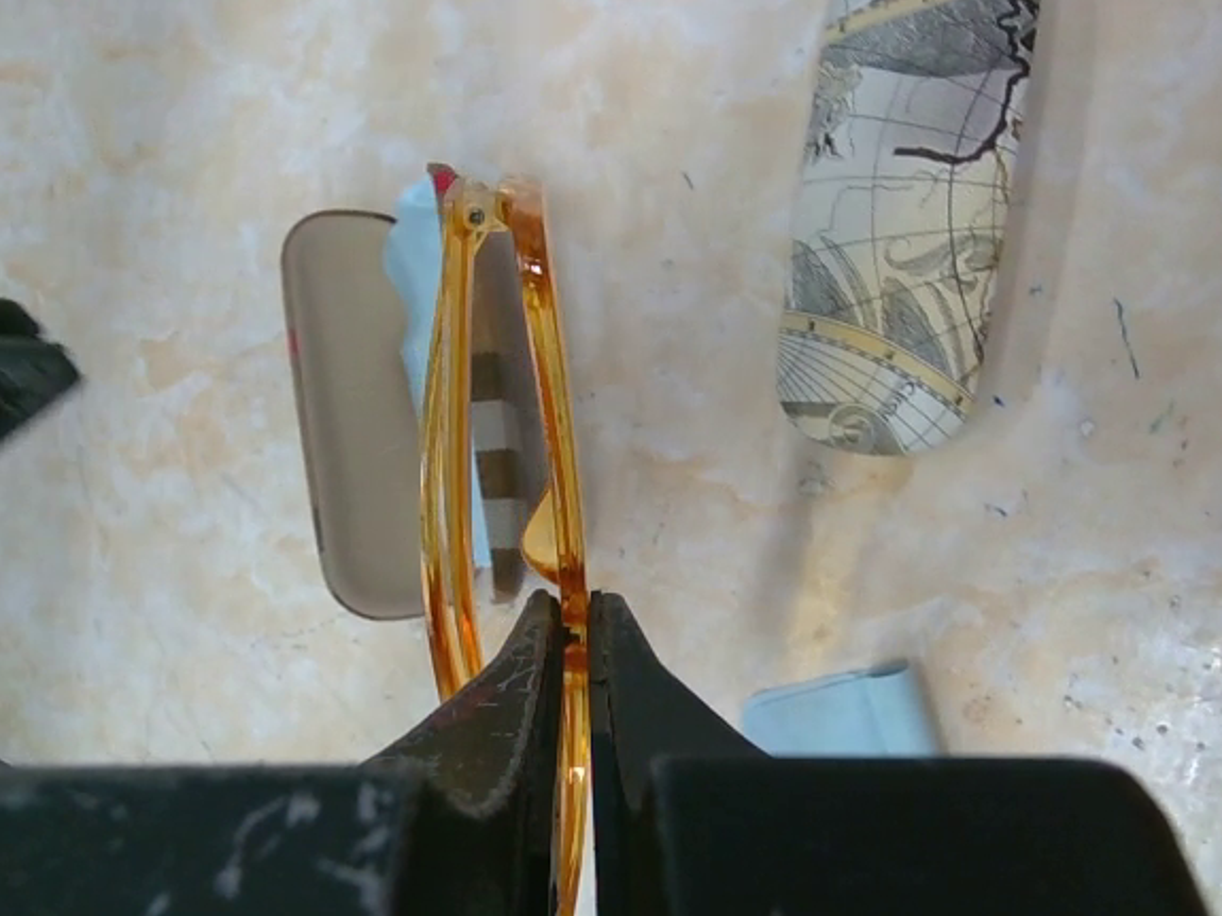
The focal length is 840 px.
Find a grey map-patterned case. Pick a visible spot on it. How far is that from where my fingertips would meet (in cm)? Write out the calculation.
Where the fingertips would meet: pixel (586, 607), depth ≈ 14.9 cm
Grey map-patterned case: pixel (927, 60), depth ≈ 23.4 cm
Ahead = object depth − fingertip depth = 23.4 − 14.9 = 8.5 cm
Right of the fingertips ≈ 9.4 cm
Down from the fingertips ≈ -14.3 cm
Total distance = √(ahead² + right² + down²) = √(8.5² + 9.4² + (-14.3)²) = 19.1 cm
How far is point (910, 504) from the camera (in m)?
0.270
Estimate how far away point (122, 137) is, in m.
0.429
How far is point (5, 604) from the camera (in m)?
0.464
